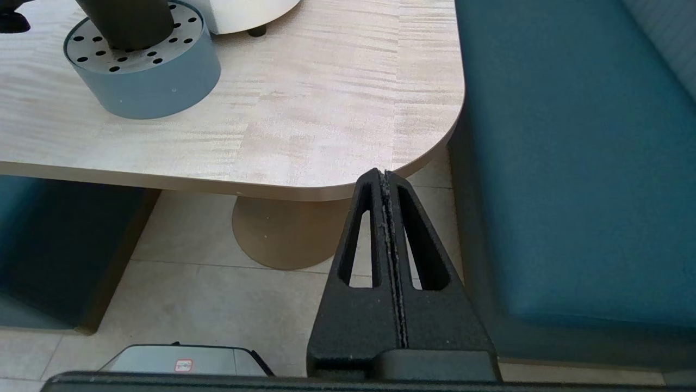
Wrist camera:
point 502,161 z-depth: 65 centimeters
viewer distance to point 309,297: 94 centimeters
point 657,95/point 436,98 closer to camera: point 436,98
